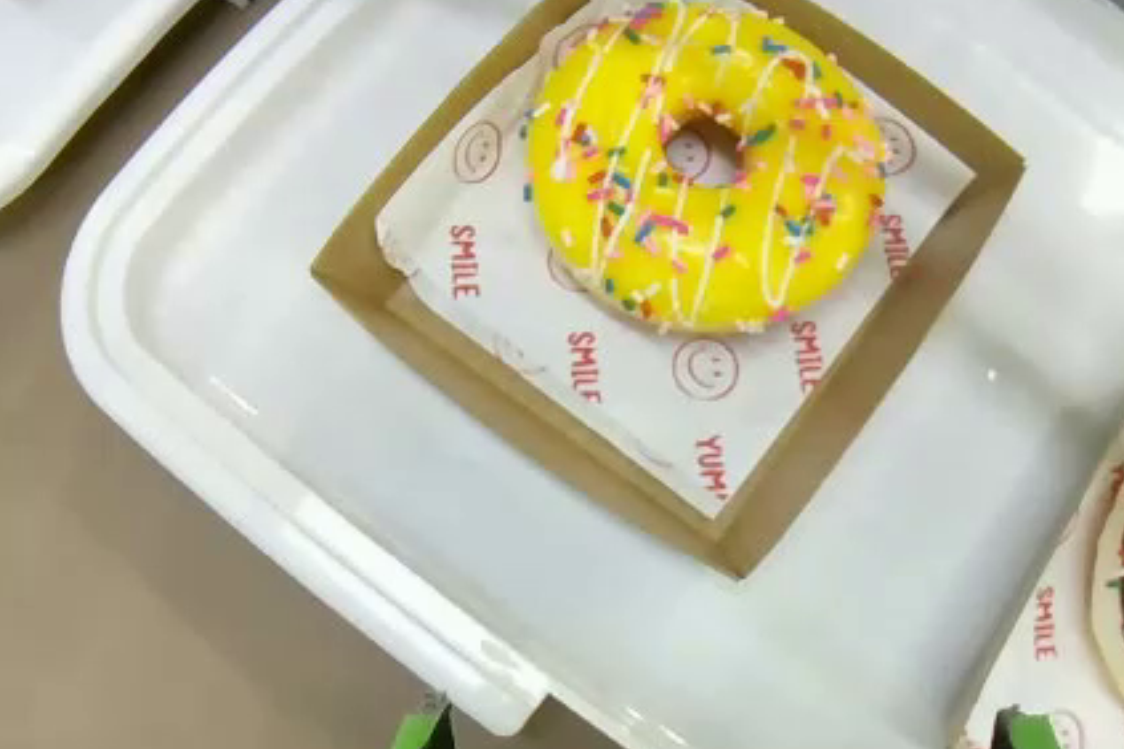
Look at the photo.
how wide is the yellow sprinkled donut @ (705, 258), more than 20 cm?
no
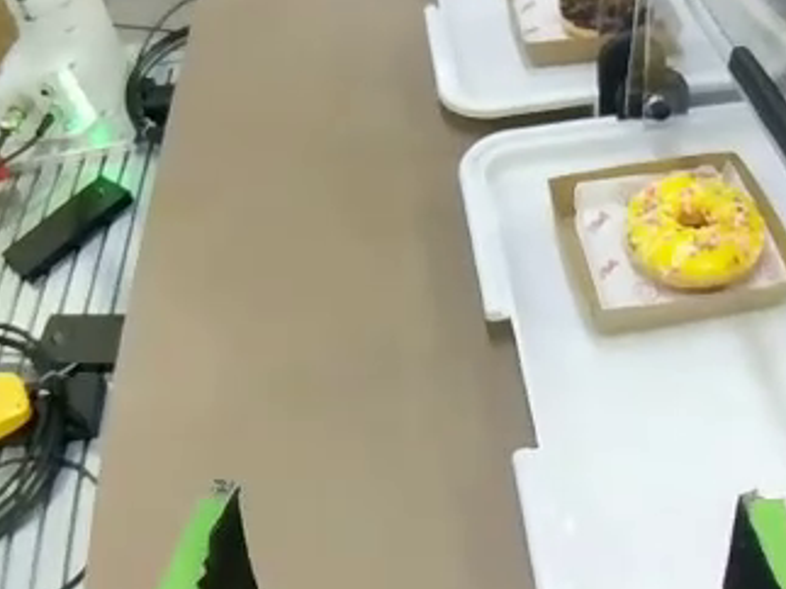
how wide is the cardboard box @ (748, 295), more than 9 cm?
yes
